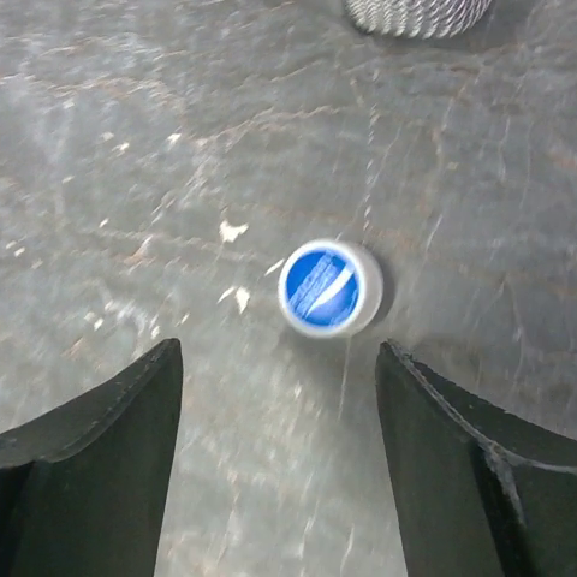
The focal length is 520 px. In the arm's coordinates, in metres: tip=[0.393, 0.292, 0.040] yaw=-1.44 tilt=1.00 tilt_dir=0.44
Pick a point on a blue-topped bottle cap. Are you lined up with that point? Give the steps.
Blue-topped bottle cap: at (329, 287)
Going straight down, the gripper lands at: (316, 343)
Error right in the image: about 0.011 m
Error up in the image: about 0.018 m
Image right, in the arm's axes = (cos(yaw), sin(yaw)) = (cos(-1.44), sin(-1.44)) = (0.130, -0.991)
Image up, in the arm's axes = (-sin(yaw), cos(yaw)) = (0.991, 0.130)
Move = error right * image right + error up * image up = 0.011 * (0.130, -0.991) + 0.018 * (0.991, 0.130) = (0.019, -0.009) m
New position = tip + move = (0.393, 0.292) + (0.019, -0.009) = (0.412, 0.283) m
Length of the move = sqrt(0.019^2 + (-0.009)^2) = 0.021 m
Lined up (within 0.02 m)? 0.021 >= 0.02, so no
